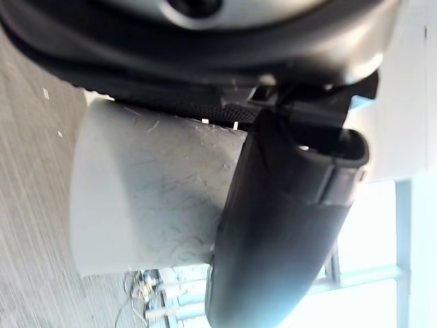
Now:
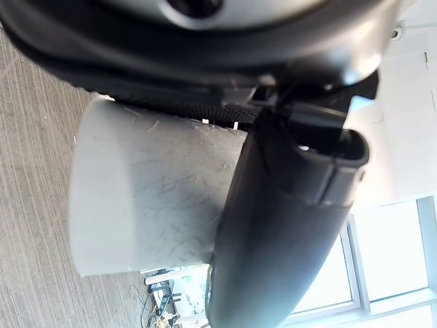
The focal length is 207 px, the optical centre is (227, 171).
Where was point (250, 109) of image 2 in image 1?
on the gripper
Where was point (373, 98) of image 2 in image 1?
on the gripper
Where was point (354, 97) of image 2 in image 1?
on the gripper
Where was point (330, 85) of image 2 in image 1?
on the gripper
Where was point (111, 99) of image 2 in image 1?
on the gripper
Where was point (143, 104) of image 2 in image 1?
on the gripper
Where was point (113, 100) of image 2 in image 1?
on the gripper
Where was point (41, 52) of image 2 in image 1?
on the gripper
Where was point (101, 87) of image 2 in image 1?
on the gripper
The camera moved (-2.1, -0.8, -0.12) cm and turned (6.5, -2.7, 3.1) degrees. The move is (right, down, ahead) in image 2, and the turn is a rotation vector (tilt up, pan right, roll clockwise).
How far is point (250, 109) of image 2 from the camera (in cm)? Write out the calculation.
In image 1: it moves with the camera, so can't triangulate
Estimated depth ≈ 6.3 cm
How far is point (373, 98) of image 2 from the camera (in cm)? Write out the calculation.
In image 1: it moves with the camera, so can't triangulate
Estimated depth ≈ 5.8 cm
